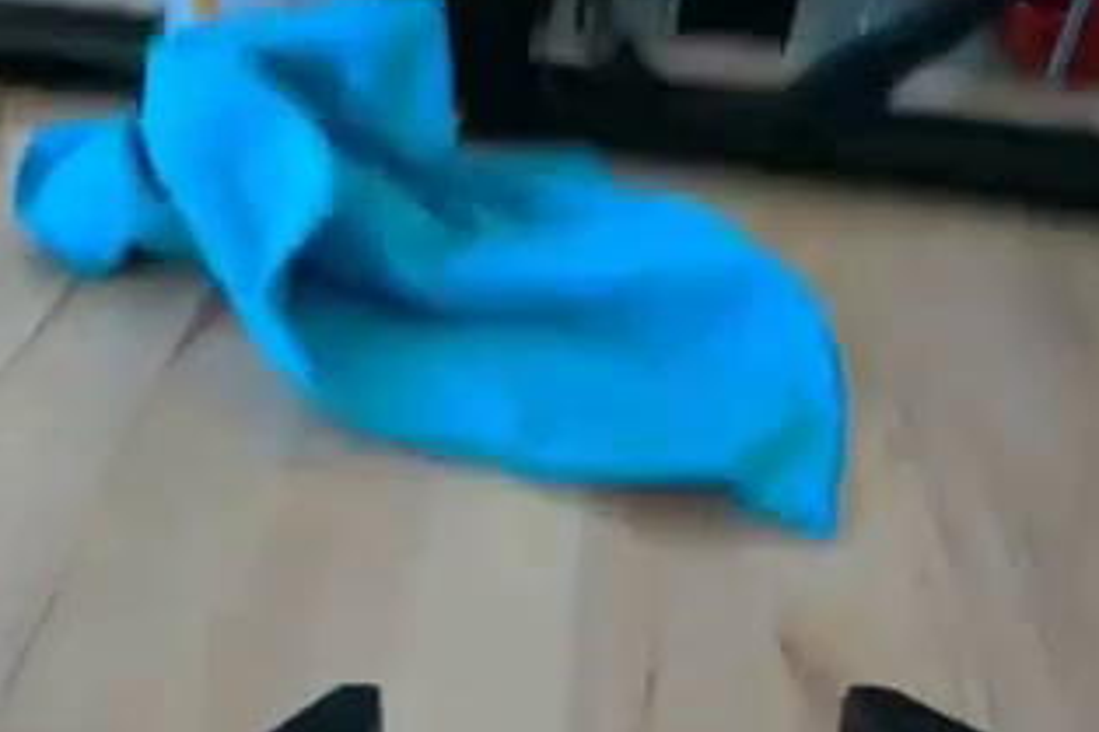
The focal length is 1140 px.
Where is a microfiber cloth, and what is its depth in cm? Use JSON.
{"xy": [512, 309], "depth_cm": 38.1}
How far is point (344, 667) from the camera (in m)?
0.269
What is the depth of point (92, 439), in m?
0.325
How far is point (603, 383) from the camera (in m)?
0.358
